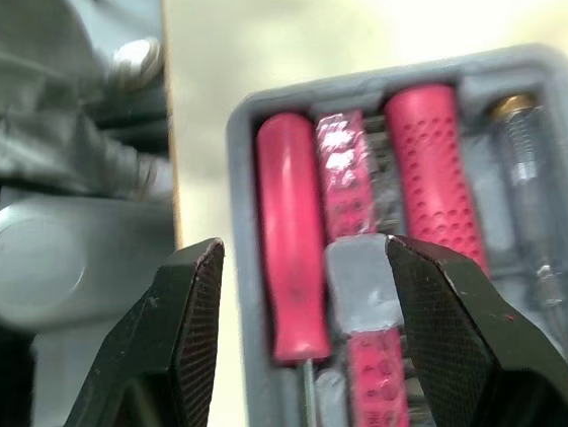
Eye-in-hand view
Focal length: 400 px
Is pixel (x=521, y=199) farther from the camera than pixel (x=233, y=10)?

no

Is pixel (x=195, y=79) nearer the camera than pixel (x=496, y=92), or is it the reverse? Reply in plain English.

For pixel (x=195, y=79) versus pixel (x=496, y=92), closer to the camera is pixel (x=496, y=92).

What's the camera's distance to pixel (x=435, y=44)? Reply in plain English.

The camera depth at pixel (x=435, y=44) is 16.9cm.

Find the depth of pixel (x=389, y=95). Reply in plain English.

The range from the camera to pixel (x=389, y=95) is 14.9cm.

